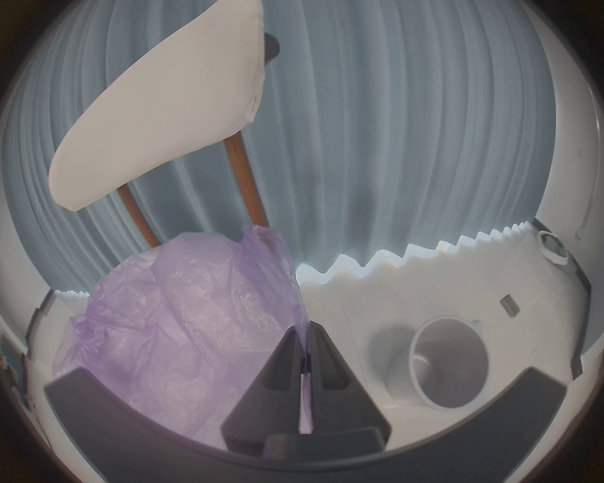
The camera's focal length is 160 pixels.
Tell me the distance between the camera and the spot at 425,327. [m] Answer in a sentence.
The distance from the camera to the spot at 425,327 is 0.302 m.
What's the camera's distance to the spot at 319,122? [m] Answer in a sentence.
Measured from the camera, the spot at 319,122 is 0.366 m away.
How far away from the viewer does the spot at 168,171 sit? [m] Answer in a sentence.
As far as I can tell, the spot at 168,171 is 0.400 m from the camera.
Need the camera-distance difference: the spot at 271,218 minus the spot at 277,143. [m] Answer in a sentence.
The extra depth of the spot at 271,218 over the spot at 277,143 is 0.085 m.
